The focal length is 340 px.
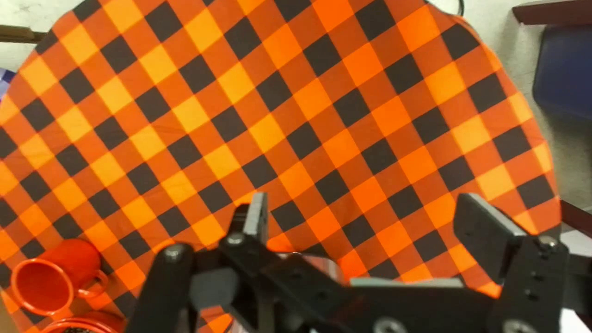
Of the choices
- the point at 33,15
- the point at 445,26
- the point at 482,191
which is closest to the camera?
the point at 445,26

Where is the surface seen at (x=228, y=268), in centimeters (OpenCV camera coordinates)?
(-2.2, 3.3, 11.1)

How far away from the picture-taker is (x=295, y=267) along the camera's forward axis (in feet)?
0.309

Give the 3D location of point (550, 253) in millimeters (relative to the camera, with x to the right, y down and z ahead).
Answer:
(82, 28, 110)

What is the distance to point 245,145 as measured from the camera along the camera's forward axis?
1.624ft

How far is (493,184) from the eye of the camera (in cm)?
47.7

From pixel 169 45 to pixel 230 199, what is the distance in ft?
0.771

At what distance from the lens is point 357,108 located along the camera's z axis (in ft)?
1.530

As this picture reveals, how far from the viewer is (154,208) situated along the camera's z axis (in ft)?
1.761

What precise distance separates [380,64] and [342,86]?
58 millimetres

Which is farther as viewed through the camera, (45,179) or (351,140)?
(45,179)

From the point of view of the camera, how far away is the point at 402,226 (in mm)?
503

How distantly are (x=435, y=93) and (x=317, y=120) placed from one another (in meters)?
0.162

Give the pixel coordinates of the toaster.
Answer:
(324, 263)

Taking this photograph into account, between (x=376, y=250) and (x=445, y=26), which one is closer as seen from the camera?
(x=445, y=26)

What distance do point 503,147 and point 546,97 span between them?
783mm

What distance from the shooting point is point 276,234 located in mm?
525

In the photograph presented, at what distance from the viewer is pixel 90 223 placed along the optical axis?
55.4cm
